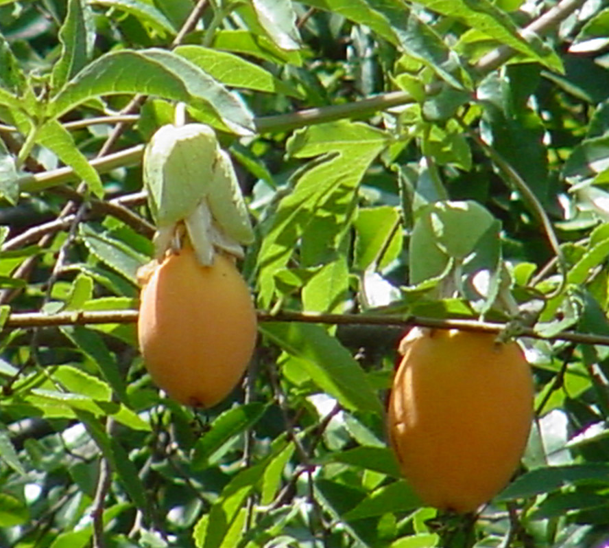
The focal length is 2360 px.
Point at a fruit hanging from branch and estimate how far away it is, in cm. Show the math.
Pixel: (195, 270)
Edge pixels: (189, 123), (199, 406)
Size in the image = √((199 − 189)² + (406 − 123)²) = 283 px
Physical size ≈ 9.2 cm
Depth = focal length × physical size ÷ size in the image = 2360 × 9.2 ÷ 283 = 76.7 cm
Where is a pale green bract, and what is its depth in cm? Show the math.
Pixel: (194, 191)
Edge pixels: (165, 126), (236, 255)
Size in the image = √((236 − 165)² + (255 − 126)²) = 147 px
Physical size ≈ 4.8 cm
Depth = focal length × physical size ÷ size in the image = 2360 × 4.8 ÷ 147 = 77.1 cm
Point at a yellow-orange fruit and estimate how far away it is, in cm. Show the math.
Pixel: (459, 415)
Edge pixels: (457, 510), (462, 332)
Size in the image = √((462 − 457)² + (510 − 332)²) = 178 px
Physical size ≈ 5.9 cm
Depth = focal length × physical size ÷ size in the image = 2360 × 5.9 ÷ 178 = 78.2 cm
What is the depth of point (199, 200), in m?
0.77
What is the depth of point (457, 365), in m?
0.79
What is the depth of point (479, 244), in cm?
82.6
